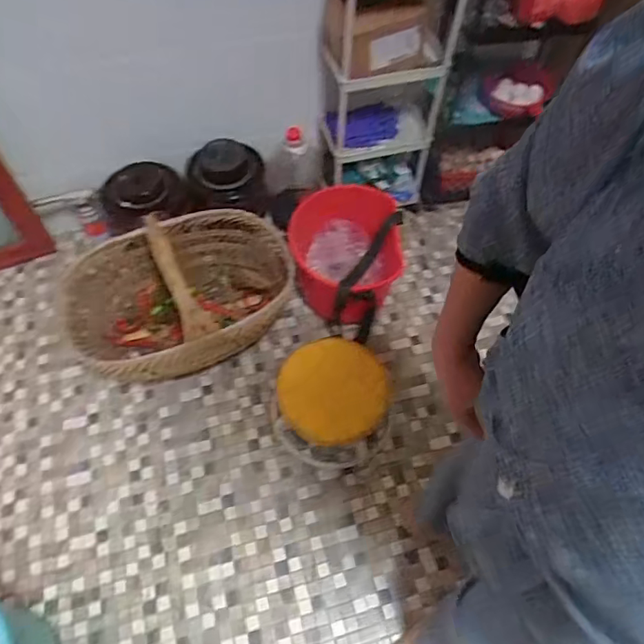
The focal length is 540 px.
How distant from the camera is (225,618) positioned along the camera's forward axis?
1158mm

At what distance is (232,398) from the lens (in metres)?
1.383

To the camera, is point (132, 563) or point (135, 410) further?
point (135, 410)

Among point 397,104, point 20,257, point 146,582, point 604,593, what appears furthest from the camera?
point 20,257

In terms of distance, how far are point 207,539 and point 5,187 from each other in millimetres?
1173

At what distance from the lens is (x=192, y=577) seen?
3.930ft

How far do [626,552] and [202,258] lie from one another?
1305 mm

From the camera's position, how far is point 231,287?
4.798ft

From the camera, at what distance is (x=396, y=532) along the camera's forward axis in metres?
1.238

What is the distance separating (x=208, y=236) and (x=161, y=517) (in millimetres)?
698

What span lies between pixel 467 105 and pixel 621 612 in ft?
4.196

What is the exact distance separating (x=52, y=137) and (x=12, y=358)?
23.00 inches

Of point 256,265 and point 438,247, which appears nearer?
point 256,265

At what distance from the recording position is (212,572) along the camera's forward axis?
1202mm

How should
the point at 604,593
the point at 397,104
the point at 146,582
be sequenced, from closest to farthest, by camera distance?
the point at 604,593
the point at 146,582
the point at 397,104

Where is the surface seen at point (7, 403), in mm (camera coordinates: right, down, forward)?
(-792, 204, 1369)

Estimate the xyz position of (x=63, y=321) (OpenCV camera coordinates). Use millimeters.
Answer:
(-693, -1, 1457)

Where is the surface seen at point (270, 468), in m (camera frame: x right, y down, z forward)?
(-0.124, 0.353, 1.307)

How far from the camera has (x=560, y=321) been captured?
334mm

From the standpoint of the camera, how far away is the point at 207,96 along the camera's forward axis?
148.1cm

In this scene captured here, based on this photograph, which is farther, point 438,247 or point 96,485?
point 438,247

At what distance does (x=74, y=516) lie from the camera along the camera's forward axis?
125.2 cm

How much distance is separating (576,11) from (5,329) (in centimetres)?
153.1
